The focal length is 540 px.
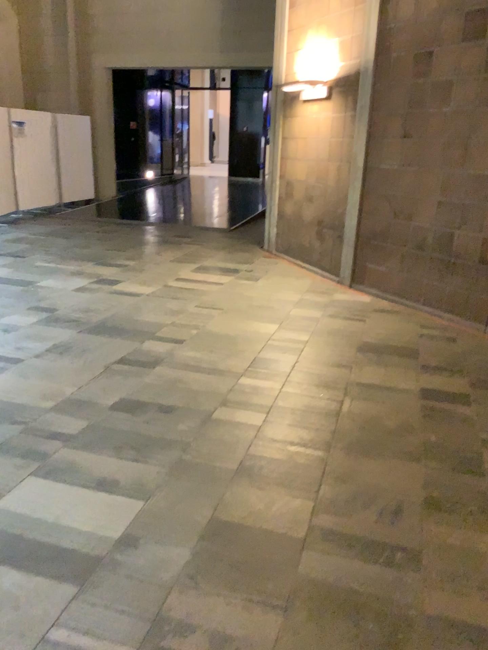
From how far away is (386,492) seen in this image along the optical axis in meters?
2.53

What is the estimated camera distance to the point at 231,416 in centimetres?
318

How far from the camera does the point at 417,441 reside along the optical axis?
118 inches

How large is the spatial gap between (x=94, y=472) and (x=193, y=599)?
0.91 meters

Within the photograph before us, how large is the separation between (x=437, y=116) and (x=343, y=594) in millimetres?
4131

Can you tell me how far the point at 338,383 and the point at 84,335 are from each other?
2.04 meters

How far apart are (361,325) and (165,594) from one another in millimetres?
3435

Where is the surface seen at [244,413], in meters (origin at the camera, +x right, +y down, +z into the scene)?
(0.01, 0.57, 3.21)

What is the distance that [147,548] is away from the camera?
2113mm

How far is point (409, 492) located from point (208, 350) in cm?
200

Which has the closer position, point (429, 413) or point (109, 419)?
point (109, 419)

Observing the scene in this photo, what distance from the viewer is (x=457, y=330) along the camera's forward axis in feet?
15.7

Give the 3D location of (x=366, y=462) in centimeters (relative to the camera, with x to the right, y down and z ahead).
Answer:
(63, 74, 278)

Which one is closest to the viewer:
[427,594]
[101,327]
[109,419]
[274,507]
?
[427,594]

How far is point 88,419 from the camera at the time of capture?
3072mm

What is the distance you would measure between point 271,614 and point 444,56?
14.9 ft

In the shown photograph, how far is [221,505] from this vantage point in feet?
7.85

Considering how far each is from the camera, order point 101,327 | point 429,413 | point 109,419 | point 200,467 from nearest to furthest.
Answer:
1. point 200,467
2. point 109,419
3. point 429,413
4. point 101,327

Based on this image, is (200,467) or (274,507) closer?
(274,507)

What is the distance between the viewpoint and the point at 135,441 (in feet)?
9.39

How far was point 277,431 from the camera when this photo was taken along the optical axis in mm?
3035

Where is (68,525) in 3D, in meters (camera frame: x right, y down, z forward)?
(-0.71, 0.85, 2.21)
